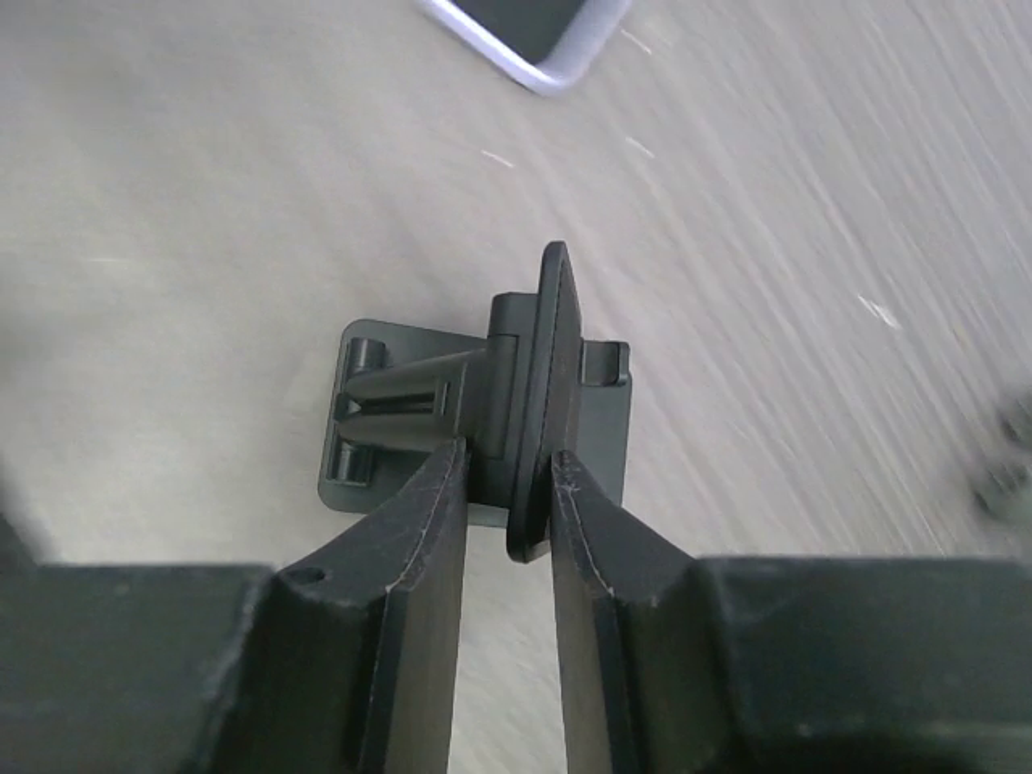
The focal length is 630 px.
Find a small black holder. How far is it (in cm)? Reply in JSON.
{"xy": [532, 391], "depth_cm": 13.7}
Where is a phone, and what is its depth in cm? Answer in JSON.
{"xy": [542, 41], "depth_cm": 27.6}
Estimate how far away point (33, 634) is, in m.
0.031
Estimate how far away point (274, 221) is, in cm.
24.1
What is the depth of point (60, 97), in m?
0.223
